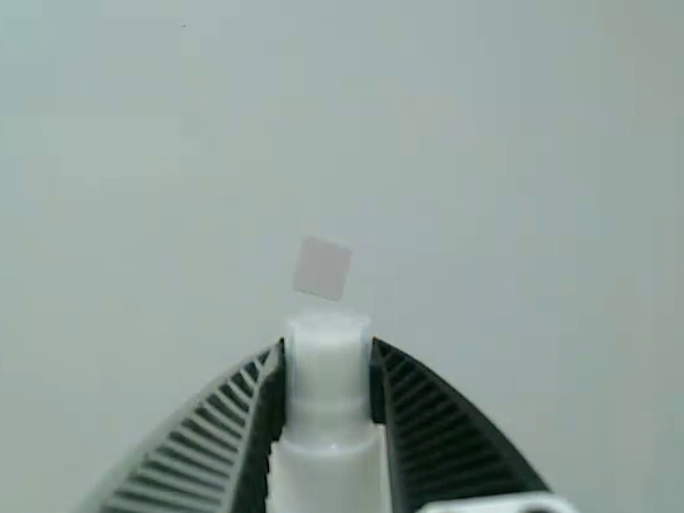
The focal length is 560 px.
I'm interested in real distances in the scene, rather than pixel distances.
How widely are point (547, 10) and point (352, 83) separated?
0.262 meters

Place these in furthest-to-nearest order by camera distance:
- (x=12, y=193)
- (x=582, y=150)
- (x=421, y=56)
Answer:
(x=582, y=150) → (x=421, y=56) → (x=12, y=193)

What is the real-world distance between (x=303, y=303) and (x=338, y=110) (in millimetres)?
209

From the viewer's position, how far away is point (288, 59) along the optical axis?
57.2cm

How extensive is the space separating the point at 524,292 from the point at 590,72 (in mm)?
286

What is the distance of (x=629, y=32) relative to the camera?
0.696m

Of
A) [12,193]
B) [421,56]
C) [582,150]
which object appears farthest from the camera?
[582,150]

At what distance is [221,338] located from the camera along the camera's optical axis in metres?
0.544

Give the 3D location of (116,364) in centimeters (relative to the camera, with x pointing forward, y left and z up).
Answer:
(50.5, 20.2, -9.6)

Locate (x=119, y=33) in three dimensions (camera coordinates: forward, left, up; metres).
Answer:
(0.509, 0.200, 0.200)

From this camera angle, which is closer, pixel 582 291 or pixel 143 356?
pixel 143 356

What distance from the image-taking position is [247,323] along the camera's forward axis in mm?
556

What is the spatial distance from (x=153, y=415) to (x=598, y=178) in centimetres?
59.8

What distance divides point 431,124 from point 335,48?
136 millimetres

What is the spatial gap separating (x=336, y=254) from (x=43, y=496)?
0.342 meters

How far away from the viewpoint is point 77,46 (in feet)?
1.628

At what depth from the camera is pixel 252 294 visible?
55.9 cm

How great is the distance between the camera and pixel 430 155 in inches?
25.08

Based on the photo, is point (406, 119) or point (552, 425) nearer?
point (406, 119)

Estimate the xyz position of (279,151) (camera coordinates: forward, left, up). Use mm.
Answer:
(575, 64, 108)

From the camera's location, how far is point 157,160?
529mm

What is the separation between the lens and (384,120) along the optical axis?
2.013 feet

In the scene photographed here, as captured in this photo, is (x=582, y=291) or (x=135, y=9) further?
(x=582, y=291)
